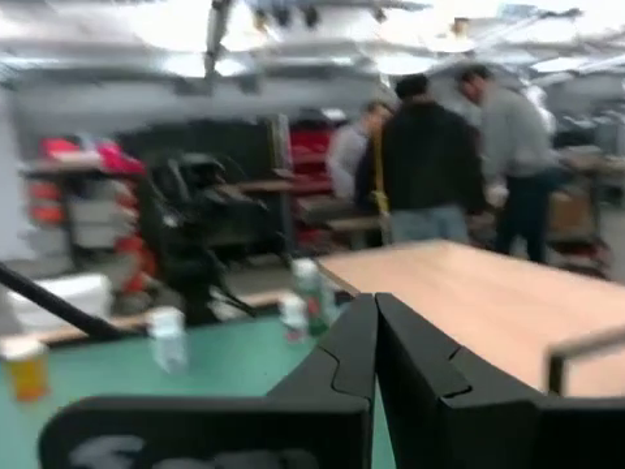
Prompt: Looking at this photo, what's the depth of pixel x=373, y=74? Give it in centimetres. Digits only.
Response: 486

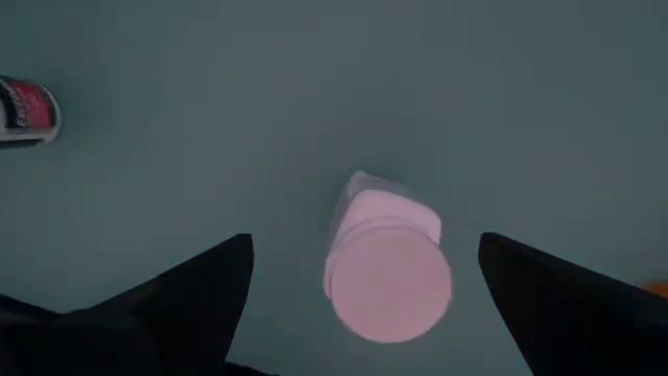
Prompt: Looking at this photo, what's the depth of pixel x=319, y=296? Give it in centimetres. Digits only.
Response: 18

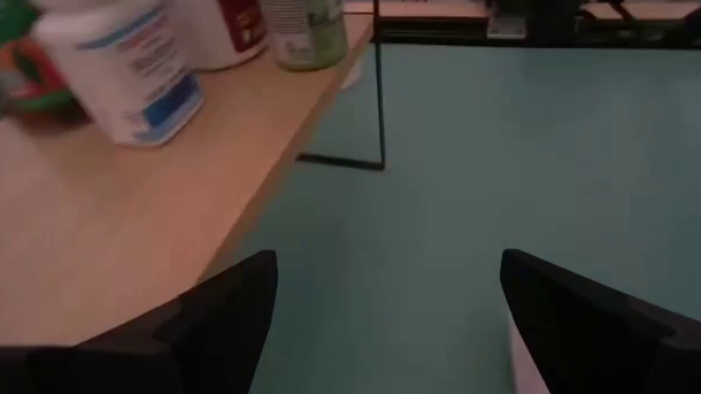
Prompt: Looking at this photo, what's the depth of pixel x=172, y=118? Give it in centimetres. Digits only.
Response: 20

